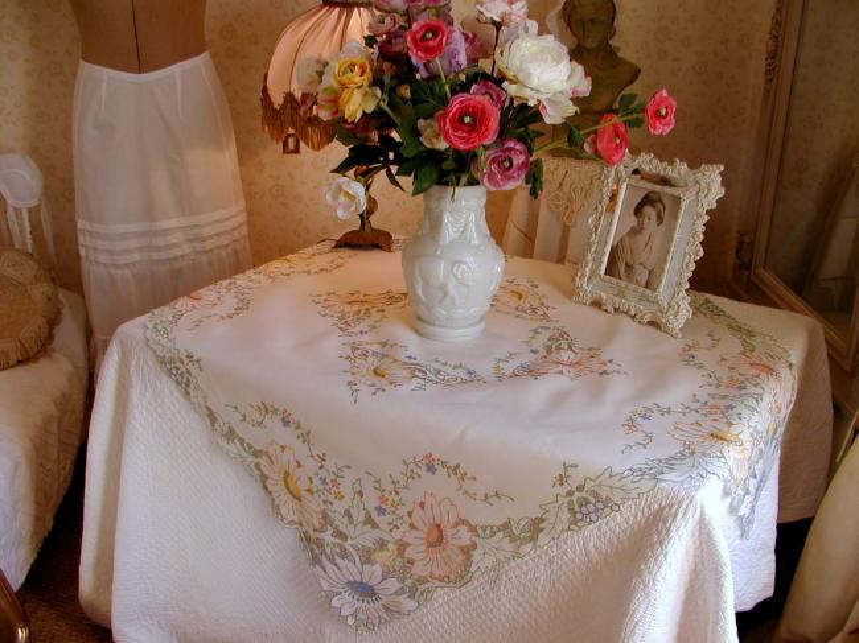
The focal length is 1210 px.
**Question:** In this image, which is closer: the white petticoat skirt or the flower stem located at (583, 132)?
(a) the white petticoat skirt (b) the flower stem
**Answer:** (b)

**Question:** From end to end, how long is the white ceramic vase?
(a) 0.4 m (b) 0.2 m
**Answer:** (b)

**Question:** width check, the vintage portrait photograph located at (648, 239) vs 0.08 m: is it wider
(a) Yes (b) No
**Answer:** (a)

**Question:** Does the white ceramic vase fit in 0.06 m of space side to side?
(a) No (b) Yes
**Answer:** (a)

